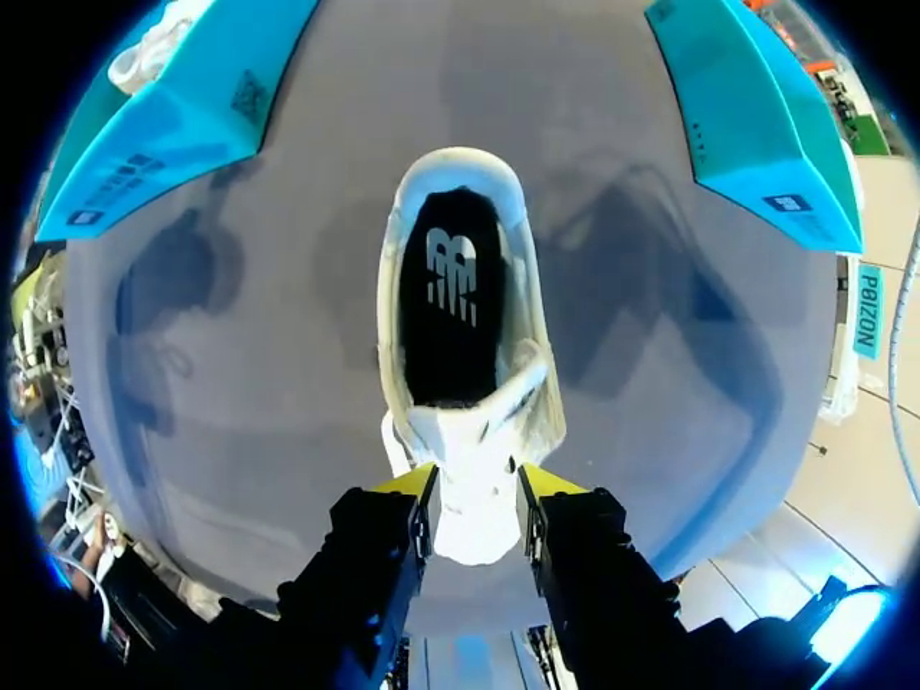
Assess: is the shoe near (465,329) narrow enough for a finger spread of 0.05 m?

No

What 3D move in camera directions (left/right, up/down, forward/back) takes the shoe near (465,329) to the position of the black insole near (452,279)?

Left: 0.007 m, up: 0.029 m, back: 0.009 m

